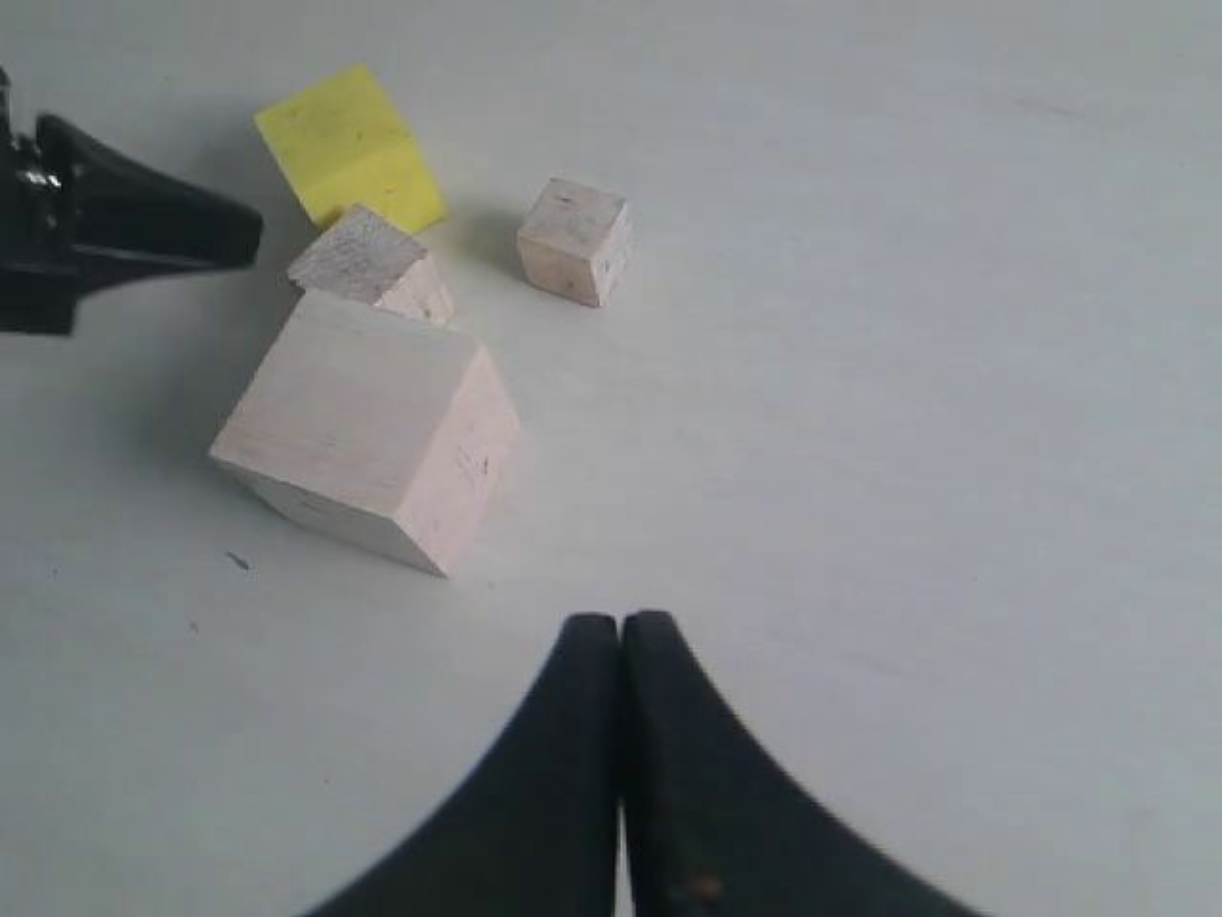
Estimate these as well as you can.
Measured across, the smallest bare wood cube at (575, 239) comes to 5.4 centimeters.
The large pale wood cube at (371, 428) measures 11.0 centimeters across.
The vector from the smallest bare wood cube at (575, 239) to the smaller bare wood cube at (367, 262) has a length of 9.3 centimeters.
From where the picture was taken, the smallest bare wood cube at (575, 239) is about 42.9 centimeters away.
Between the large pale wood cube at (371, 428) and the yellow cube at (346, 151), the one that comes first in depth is the large pale wood cube.
